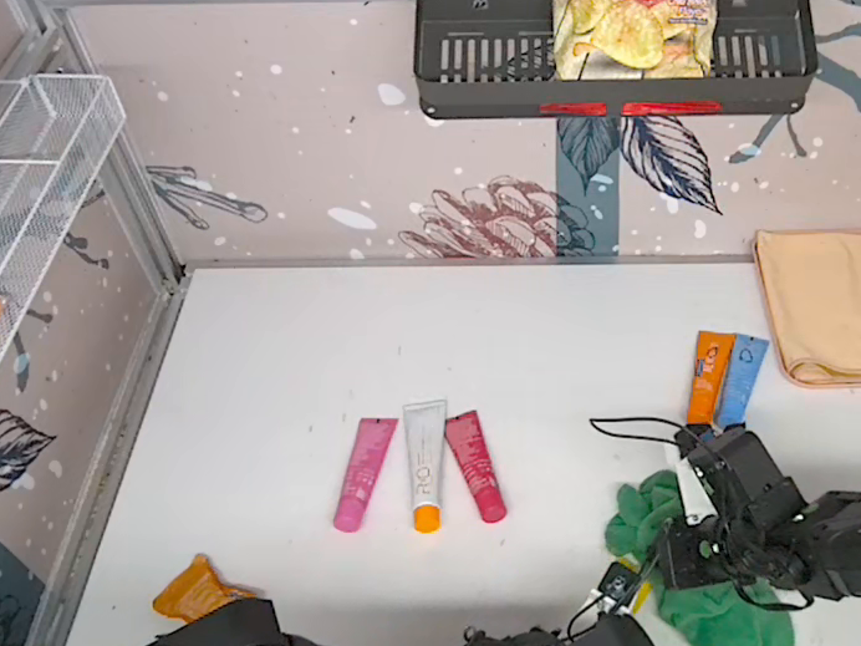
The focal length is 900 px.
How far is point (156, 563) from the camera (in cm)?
95.2
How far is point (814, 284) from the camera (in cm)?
119.5
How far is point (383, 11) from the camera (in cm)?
101.1
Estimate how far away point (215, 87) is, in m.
1.082
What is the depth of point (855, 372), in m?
1.109
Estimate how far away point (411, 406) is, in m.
1.076
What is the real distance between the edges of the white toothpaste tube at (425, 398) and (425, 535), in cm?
16.9
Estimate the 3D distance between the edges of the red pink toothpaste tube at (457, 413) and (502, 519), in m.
0.142
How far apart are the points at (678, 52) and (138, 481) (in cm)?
75.7
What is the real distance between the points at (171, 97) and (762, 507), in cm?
83.9
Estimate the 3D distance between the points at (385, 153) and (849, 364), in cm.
63.7
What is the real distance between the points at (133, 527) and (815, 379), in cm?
80.0
